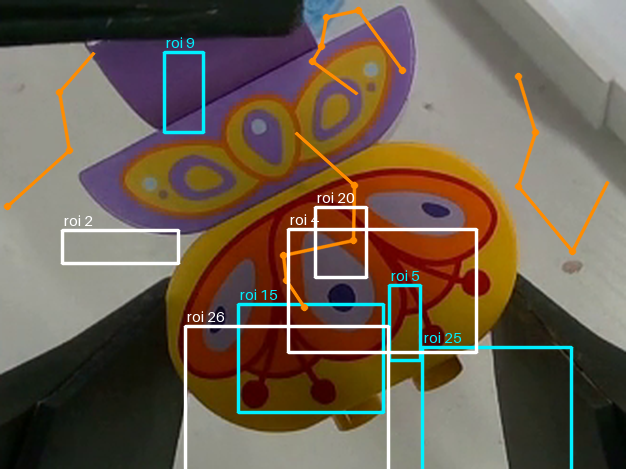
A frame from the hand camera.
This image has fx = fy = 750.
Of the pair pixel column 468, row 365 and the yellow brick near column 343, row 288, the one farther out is pixel column 468, row 365.
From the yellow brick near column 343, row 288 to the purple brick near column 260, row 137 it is one inch.
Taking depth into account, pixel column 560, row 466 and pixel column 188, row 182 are three inches apart.
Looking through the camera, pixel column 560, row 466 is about four inches away.
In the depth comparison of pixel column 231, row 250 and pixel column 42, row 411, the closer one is pixel column 42, row 411.
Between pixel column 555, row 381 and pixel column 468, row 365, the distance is five inches.
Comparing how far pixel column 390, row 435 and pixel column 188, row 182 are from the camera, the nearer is pixel column 188, row 182.
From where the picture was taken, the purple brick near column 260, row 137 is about five inches away.
